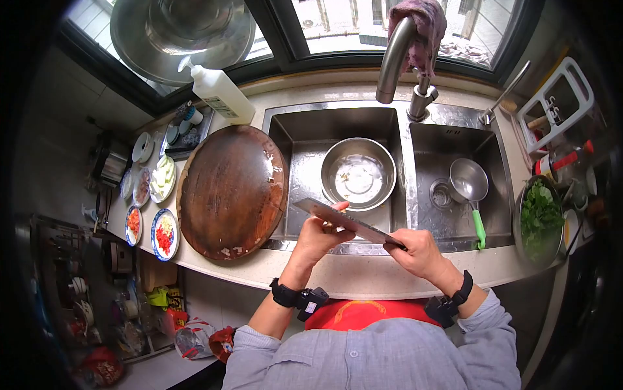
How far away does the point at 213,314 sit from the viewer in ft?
4.464

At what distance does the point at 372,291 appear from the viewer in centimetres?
39.6

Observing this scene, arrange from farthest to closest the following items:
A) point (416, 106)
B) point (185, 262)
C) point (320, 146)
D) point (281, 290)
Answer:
point (320, 146) > point (185, 262) > point (416, 106) > point (281, 290)

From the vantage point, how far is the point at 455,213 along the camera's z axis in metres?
0.543

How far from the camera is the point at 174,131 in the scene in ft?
2.145

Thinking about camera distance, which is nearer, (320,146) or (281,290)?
(281,290)

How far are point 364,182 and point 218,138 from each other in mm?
485

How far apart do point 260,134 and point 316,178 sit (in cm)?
26.1

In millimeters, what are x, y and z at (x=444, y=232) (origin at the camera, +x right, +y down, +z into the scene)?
(429, 122, 537)

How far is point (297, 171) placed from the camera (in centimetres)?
71.1

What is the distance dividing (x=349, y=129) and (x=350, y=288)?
0.535 meters

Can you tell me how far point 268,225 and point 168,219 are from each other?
440 millimetres

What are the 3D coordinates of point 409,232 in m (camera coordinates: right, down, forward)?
(0.160, 0.062, 0.294)

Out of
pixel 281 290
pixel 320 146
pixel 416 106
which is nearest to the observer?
pixel 281 290

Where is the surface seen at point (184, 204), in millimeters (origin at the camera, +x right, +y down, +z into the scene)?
(-393, 30, 527)

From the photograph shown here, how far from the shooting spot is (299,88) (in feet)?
1.854

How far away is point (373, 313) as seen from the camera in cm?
32.0

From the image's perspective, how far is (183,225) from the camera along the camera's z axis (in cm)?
51.0

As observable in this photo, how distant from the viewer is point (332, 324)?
0.326 meters

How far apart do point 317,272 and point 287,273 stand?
14.1cm

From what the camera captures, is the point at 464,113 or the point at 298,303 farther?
the point at 464,113

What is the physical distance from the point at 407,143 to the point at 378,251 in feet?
0.916

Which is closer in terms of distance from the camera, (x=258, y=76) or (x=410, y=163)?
(x=410, y=163)
